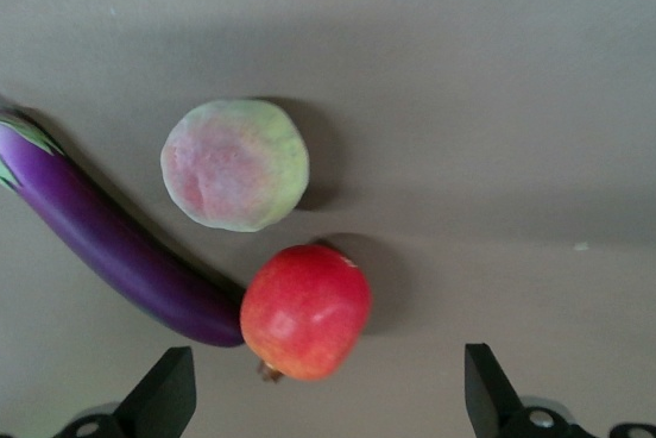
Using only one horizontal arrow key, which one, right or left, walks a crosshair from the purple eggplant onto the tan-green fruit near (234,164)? right
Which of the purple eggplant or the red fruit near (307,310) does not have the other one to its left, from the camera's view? the purple eggplant
